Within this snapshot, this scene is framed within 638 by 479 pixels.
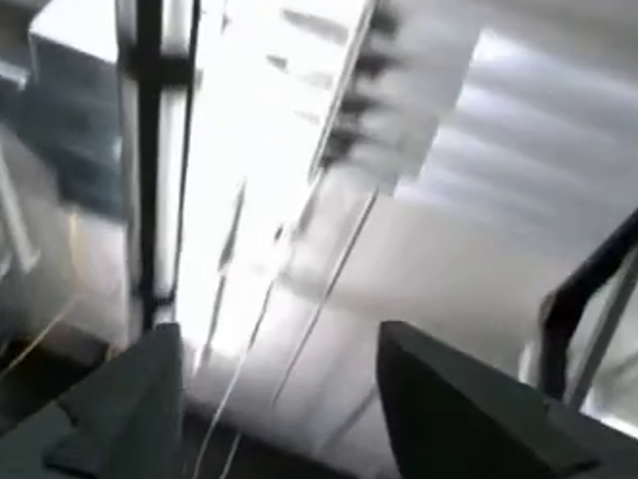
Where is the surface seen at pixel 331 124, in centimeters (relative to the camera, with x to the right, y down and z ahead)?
(2.0, -23.3, 127.6)

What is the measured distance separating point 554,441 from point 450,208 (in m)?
1.34

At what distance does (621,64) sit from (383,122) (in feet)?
1.32

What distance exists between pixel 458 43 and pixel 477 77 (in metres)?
0.08

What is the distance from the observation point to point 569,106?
114.6 cm

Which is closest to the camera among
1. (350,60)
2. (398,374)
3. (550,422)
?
(550,422)

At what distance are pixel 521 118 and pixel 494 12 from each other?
8.50 inches

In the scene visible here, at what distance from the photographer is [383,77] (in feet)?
3.87

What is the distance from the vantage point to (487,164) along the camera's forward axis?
1280mm

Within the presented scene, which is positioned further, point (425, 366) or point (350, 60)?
point (350, 60)

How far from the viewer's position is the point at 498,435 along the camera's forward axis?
7.2 centimetres

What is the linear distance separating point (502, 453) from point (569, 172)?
1.27m

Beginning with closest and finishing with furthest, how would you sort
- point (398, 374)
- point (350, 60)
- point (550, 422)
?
1. point (550, 422)
2. point (398, 374)
3. point (350, 60)

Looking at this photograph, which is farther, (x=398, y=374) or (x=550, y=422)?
(x=398, y=374)

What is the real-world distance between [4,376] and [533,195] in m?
2.32

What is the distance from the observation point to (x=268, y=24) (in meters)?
1.12

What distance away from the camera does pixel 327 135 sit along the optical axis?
1.30 m

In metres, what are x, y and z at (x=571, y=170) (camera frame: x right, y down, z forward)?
(0.465, -0.130, 1.245)

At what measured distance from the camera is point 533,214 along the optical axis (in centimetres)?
134.7

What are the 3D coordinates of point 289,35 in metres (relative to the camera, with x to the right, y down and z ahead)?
(-0.057, -0.370, 1.135)

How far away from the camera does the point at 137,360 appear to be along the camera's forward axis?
0.277 ft

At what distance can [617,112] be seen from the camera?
1137 mm
